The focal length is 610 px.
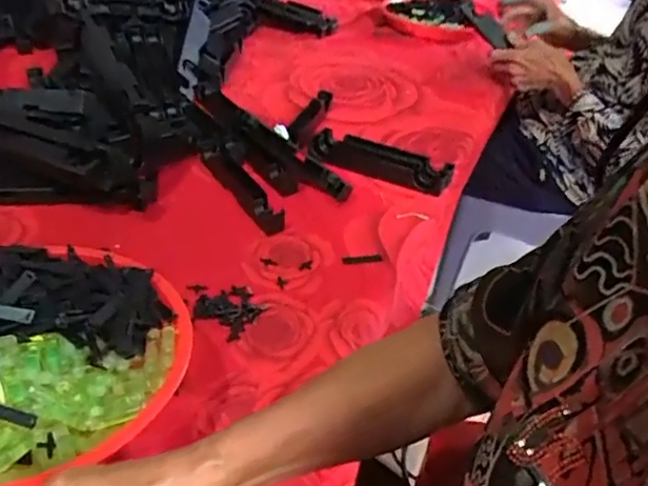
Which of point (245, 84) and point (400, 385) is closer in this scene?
point (400, 385)

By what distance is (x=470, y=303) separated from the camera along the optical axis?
39.8 centimetres

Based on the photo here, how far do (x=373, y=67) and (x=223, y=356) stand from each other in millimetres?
742

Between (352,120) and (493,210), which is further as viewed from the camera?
(493,210)

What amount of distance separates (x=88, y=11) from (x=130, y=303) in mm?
668

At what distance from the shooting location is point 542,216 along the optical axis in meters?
1.126

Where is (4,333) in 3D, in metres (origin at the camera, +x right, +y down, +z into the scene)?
(-0.233, 0.066, 0.449)

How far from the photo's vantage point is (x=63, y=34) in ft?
3.411

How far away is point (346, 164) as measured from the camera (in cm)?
86.2

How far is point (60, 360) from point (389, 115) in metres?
0.711

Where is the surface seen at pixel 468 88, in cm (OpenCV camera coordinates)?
(26.9, -28.7, 114.5)

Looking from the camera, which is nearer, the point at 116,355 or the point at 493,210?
the point at 116,355

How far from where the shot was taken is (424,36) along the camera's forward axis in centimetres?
130.7

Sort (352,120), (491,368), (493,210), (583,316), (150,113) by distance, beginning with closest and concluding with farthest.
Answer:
(583,316) → (491,368) → (150,113) → (352,120) → (493,210)

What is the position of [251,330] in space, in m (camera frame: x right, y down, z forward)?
(-0.070, 0.086, 0.601)

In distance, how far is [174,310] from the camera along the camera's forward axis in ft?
1.657

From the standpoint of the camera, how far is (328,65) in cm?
116.9

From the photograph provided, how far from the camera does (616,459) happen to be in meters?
0.218

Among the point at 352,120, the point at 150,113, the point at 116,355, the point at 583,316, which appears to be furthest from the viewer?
the point at 352,120

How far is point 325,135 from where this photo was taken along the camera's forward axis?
0.876 m

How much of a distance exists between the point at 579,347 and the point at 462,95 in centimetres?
91.3

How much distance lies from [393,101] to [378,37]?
1.010 ft

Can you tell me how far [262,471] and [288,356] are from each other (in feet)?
0.672
